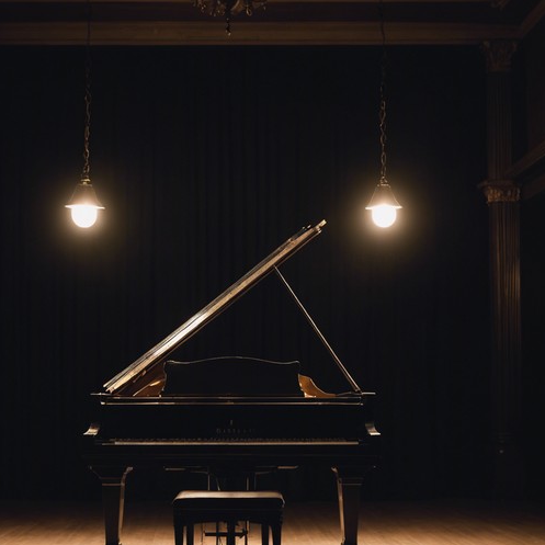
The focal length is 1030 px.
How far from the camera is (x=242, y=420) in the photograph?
566 cm

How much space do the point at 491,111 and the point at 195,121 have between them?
2695 millimetres

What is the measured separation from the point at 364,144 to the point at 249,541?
162 inches

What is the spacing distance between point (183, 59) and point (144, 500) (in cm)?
405

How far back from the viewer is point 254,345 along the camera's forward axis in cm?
928

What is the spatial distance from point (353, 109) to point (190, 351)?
2706 mm

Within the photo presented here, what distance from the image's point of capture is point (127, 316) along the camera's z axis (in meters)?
9.27

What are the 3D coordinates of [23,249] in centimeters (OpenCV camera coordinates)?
(-227, -21, 926)

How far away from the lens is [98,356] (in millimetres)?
9189

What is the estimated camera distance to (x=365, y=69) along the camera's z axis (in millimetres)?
9619

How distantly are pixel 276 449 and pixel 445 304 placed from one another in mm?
4190

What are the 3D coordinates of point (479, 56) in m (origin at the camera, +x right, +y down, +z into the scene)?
(1.92, -2.00, 9.62)

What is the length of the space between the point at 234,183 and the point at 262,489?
2.79 metres

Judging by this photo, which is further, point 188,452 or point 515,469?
point 515,469

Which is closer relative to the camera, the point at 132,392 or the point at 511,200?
the point at 132,392

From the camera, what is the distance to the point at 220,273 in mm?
9332

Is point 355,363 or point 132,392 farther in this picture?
point 355,363

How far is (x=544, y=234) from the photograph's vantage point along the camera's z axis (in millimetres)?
9282

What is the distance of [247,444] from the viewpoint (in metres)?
5.52

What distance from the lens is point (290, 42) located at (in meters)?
9.44

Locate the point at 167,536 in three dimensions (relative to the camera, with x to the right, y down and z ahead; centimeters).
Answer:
(-73, 182, 703)
